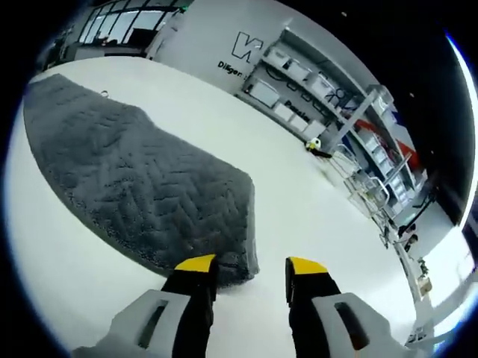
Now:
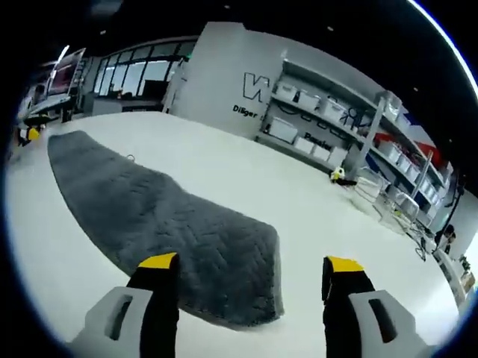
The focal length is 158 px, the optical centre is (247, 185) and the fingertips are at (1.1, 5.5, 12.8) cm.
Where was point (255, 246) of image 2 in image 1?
[228, 192]
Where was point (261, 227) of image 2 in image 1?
[235, 173]
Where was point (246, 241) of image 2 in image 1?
[219, 185]
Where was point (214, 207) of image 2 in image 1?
[187, 146]
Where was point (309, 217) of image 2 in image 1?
[283, 176]
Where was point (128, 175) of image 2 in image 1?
[98, 109]
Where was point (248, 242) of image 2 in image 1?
[221, 187]
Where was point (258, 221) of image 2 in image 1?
[232, 167]
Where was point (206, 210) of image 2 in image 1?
[177, 147]
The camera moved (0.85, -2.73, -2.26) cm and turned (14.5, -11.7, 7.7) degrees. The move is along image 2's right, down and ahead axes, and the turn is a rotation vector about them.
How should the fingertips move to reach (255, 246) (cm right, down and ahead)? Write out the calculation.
In image 1: (228, 192)
Lens distortion: too large to triangulate
Depth ≈ 19.9 cm
Right of the camera ≈ 1.0 cm
Down from the camera ≈ 8.1 cm
From the fingertips = (right, down, depth) - fingertips = (1.0, 8.1, 19.9) - (1.1, 5.5, 12.8) = (-0.1, 2.6, 7.1) cm
If I closed now, would that point be between the fingertips? no
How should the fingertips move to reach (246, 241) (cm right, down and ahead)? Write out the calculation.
In image 1: (219, 185)
Lens distortion: too large to triangulate
Depth ≈ 20.4 cm
Right of the camera ≈ -0.1 cm
Down from the camera ≈ 7.5 cm
From the fingertips = (right, down, depth) - fingertips = (-0.1, 7.5, 20.4) - (1.1, 5.5, 12.8) = (-1.2, 2.0, 7.6) cm
If I closed now, would that point be between the fingertips? no
